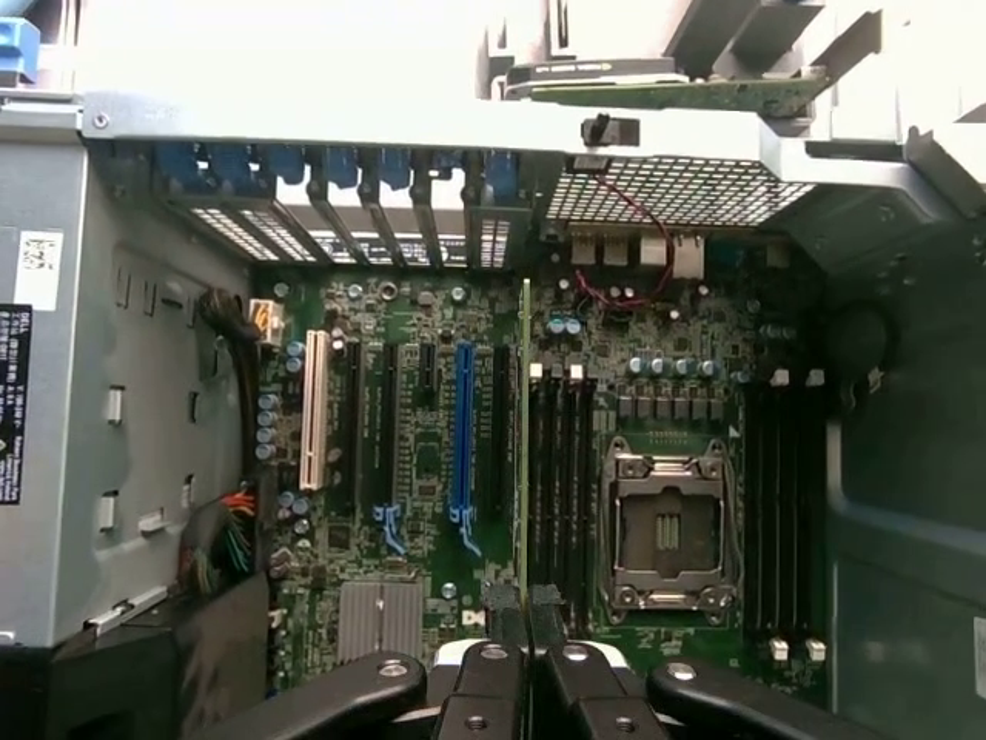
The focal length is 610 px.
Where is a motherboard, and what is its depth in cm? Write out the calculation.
Location: (470, 432)
Endpoints: (278, 479), (794, 468)
Span in pixels = √((794 − 278)² + (479 − 468)²) = 516 px
Real span ≈ 28.9 cm
Depth = focal length × real span / span in pixels = 610 × 28.9 / 516 = 34.2 cm
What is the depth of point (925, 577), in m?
0.268
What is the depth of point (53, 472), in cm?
19.2
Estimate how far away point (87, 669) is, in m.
0.194
